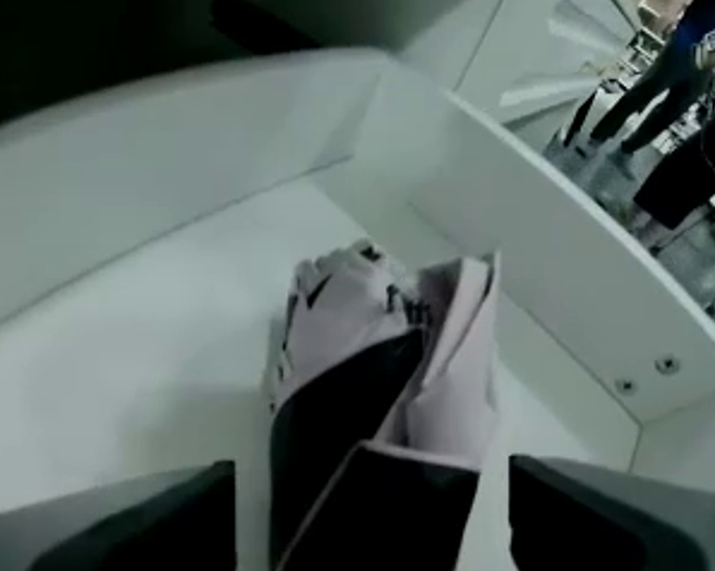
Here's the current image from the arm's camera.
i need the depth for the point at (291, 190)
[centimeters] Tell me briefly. Around 23.5 cm.
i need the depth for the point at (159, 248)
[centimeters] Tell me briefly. Around 18.2 cm.
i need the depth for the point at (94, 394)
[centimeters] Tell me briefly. Around 13.2 cm.
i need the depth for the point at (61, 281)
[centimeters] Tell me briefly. Around 15.0 cm.
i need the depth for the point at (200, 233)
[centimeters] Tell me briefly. Around 19.5 cm.
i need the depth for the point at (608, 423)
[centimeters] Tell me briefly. Around 20.4 cm.
